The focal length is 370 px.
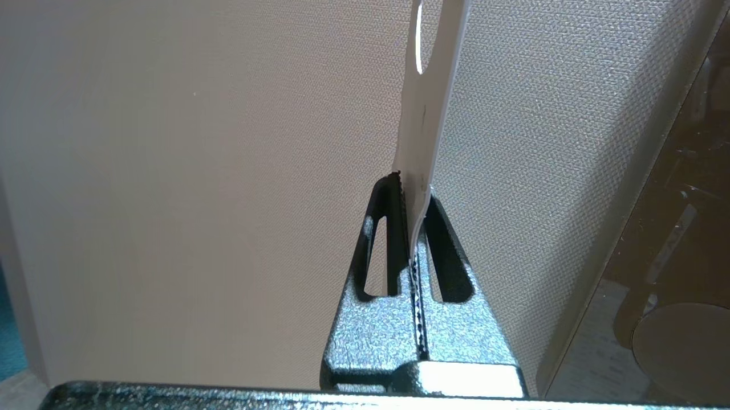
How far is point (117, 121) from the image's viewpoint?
32.7 cm

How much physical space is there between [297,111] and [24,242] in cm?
70.2

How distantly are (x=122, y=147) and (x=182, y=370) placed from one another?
0.23m

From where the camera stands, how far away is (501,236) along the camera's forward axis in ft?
0.55

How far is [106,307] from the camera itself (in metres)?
0.47

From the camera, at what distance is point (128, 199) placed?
1.156ft

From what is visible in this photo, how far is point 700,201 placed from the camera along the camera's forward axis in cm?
12.2

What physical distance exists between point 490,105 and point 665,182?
6.8 cm

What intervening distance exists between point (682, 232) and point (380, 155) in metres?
0.12

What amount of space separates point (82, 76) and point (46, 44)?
0.08m

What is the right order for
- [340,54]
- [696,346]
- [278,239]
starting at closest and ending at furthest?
[696,346] < [340,54] < [278,239]

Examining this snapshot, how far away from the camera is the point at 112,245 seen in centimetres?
40.4

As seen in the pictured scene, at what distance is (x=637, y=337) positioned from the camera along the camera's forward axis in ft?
0.46

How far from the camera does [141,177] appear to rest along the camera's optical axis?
32.7cm

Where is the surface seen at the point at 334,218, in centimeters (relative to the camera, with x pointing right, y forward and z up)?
(-1.9, 21.9, -0.8)

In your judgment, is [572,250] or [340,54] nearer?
[572,250]

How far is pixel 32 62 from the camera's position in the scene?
0.41 m

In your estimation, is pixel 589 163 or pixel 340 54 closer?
pixel 589 163

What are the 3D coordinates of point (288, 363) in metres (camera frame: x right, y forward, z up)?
(-0.059, 0.278, -0.119)

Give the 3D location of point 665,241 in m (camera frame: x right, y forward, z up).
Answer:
(0.104, 0.129, -0.013)

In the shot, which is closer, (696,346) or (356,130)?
(696,346)

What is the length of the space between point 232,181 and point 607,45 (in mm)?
223

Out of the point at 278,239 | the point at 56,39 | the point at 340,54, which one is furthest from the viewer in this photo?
the point at 56,39
